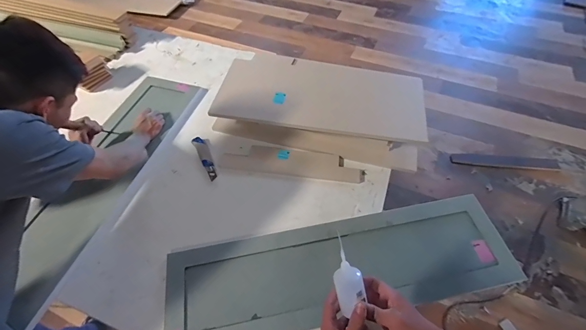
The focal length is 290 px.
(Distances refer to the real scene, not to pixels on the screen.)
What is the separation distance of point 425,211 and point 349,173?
26.7 centimetres

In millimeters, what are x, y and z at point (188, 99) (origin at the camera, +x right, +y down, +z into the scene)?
(-444, -278, 1240)

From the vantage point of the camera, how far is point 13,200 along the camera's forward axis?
0.577m

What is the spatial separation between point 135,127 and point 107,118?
262 millimetres

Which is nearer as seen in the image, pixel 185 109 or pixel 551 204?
pixel 185 109

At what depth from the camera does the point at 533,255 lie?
160.0cm

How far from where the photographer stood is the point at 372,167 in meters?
1.031

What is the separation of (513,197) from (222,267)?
1.901 m

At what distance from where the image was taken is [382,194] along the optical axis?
3.179 feet

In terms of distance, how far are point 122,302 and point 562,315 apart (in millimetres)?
1931

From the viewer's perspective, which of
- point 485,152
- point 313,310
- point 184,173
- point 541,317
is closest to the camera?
point 313,310

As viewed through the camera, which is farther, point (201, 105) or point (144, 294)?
point (201, 105)

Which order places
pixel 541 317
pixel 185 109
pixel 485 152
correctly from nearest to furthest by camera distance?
pixel 185 109, pixel 541 317, pixel 485 152

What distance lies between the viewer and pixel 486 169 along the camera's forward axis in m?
1.988

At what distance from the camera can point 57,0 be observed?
1.472 m

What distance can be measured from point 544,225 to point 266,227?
1.769 m

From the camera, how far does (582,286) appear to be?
4.949ft

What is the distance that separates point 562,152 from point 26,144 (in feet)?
9.432

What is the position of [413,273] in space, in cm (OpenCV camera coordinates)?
(34.4, 31.1, 83.0)

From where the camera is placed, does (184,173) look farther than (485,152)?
No

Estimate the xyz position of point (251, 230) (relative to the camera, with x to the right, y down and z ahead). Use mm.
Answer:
(-134, 209, 931)

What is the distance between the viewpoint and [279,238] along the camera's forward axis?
848 mm

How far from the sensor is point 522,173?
1.964 metres
